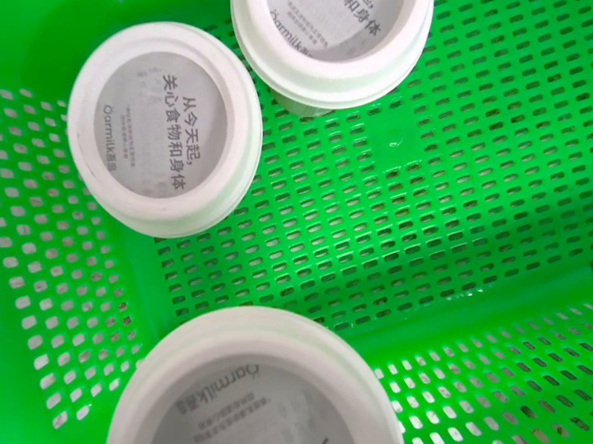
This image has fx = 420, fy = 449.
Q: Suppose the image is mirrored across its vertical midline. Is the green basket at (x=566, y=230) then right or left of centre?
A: left
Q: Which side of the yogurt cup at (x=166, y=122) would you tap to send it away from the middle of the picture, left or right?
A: right
